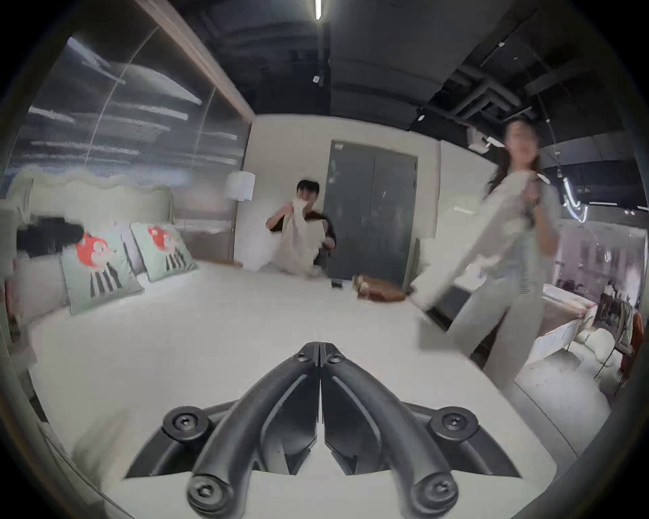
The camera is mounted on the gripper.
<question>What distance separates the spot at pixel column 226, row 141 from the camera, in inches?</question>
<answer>The spot at pixel column 226, row 141 sits about 82.1 in away.</answer>
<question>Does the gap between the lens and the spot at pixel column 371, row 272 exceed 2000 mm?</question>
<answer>yes</answer>
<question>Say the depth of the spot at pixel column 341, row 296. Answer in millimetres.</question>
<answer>Maybe 1048 mm.</answer>
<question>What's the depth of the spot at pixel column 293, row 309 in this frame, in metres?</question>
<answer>It's roughly 0.807 m from the lens.</answer>
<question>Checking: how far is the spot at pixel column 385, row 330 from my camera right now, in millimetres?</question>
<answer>It's about 706 mm away.</answer>
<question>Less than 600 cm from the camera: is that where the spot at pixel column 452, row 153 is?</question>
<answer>yes</answer>
